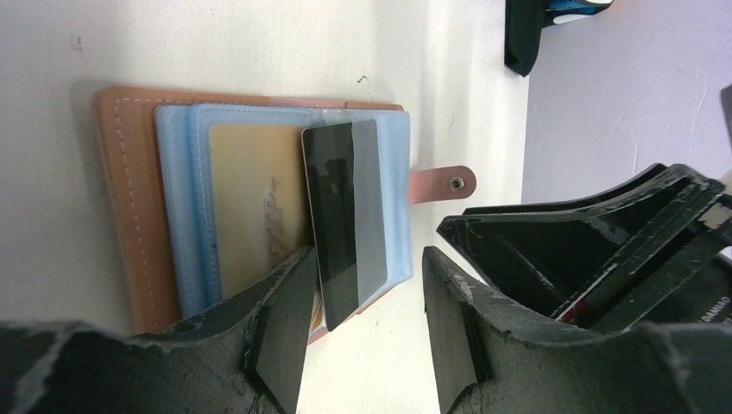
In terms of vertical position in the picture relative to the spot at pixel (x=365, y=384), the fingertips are further up.
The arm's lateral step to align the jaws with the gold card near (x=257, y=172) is 1.4 in to the left.
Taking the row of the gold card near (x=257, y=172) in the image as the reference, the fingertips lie below it.
